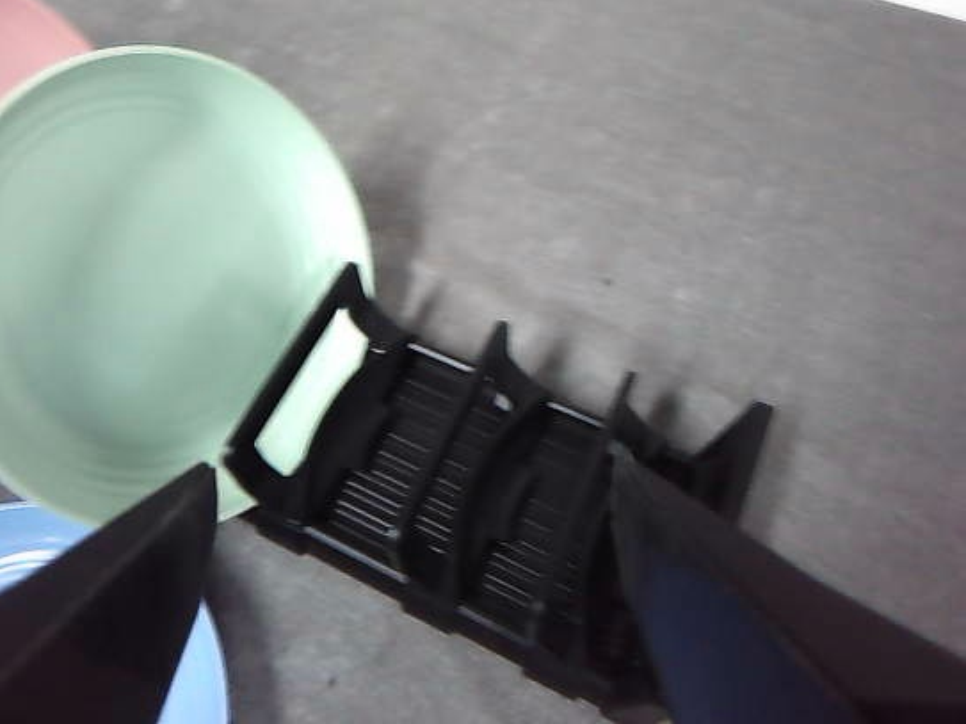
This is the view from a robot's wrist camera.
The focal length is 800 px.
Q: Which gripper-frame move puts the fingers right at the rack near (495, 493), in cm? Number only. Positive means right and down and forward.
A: 3.7, 14.2, 20.0
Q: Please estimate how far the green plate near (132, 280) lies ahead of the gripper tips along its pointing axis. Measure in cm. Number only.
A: 22.3
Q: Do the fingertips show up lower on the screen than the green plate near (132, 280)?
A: yes
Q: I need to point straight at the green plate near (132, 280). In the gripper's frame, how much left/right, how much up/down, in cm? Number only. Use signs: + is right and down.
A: -12.1, 4.8
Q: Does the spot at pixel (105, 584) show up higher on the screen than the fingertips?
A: no
